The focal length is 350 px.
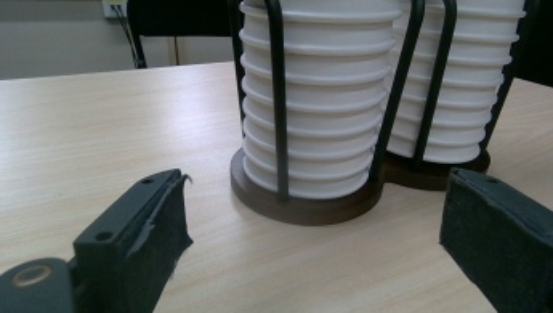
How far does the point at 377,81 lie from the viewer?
0.614ft

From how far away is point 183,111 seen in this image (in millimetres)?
356

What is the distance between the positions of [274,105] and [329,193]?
0.213 feet

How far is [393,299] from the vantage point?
161 mm

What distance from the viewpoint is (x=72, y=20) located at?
1.320 m

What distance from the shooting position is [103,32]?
54.14 inches

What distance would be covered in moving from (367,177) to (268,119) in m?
0.080

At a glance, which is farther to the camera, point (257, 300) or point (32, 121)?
point (32, 121)

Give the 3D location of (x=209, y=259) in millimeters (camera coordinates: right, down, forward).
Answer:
(-35, 53, 179)

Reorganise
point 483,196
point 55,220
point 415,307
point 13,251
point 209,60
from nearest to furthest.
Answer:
point 483,196
point 415,307
point 13,251
point 55,220
point 209,60

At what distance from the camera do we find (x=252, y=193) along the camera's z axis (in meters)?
0.216

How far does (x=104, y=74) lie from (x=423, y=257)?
441 millimetres

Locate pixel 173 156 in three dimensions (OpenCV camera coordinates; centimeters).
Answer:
(-8.0, 0.0, 27.3)

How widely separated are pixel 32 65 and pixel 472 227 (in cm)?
161.6

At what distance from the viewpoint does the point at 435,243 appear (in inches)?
7.72

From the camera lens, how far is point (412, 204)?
0.229 meters

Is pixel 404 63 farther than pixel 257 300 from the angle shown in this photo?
Yes

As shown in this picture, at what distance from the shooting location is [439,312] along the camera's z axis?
155 millimetres

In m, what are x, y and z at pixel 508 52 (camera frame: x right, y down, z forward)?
(0.150, -0.067, 0.223)

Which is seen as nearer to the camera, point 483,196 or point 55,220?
point 483,196

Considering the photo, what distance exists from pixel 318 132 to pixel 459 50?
0.344 feet

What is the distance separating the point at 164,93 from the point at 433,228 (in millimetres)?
319

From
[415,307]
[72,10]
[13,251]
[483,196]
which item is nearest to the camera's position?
[483,196]
